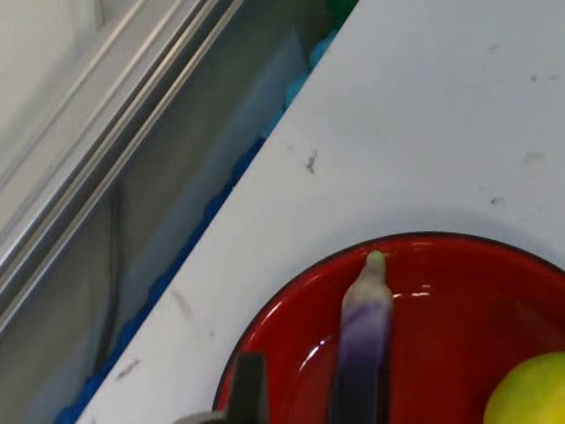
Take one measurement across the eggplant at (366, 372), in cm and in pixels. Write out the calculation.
Physical size ≈ 2.9 cm
Endpoints: (335, 372), (386, 373)
Size in the image = √((386 - 335)² + (373 - 372)²) = 51 px
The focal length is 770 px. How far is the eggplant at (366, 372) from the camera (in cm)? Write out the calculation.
Distance = focal length × physical size / size in the image = 770 × 2.9 / 51 = 43.8 cm
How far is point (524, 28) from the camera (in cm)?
53.8
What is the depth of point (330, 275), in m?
0.460
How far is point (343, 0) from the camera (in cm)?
83.4
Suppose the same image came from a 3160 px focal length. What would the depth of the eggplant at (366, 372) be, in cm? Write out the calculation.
Distance = focal length × physical size / size in the image = 3160 × 2.9 / 51 = 179.7 cm
